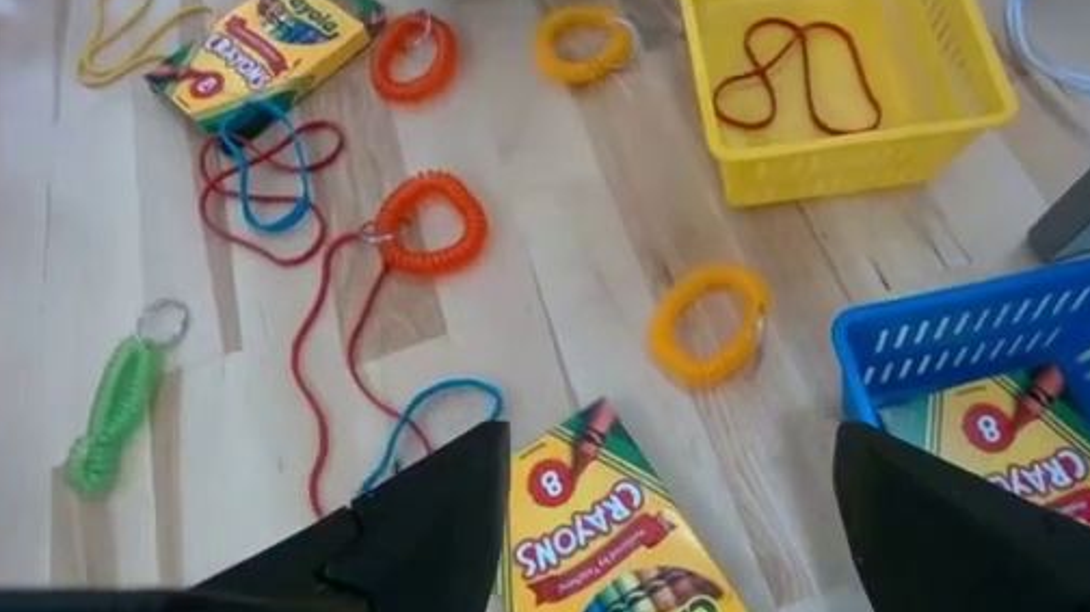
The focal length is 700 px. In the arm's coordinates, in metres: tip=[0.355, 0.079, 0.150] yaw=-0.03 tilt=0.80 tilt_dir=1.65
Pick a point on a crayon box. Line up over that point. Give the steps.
Crayon box: pixel (617, 574)
Going straight down, the gripper lands at: (681, 566)
Gap right in the picture ≈ -0.022 m
Gap up in the picture ≈ -0.003 m
Picture right, in the arm's axes = (cos(yaw), sin(yaw)) = (cos(-0.03), sin(-0.03)) = (1.000, -0.030)
Picture up, in the arm's axes = (-sin(yaw), cos(yaw)) = (0.030, 1.000)
Move = gap right × picture right + gap up × picture up = -0.022 × (1.000, -0.030) + (-0.003) × (0.030, 1.000) = (-0.022, -0.002) m
Goal = tip + move = (0.355, 0.079) + (-0.022, -0.002) = (0.333, 0.077) m
Distance to move = √((-0.022)² + (-0.002)²) = 0.022 m
Lined up before moving (within 0.02 m)? 0.022 ≥ 0.02, so no
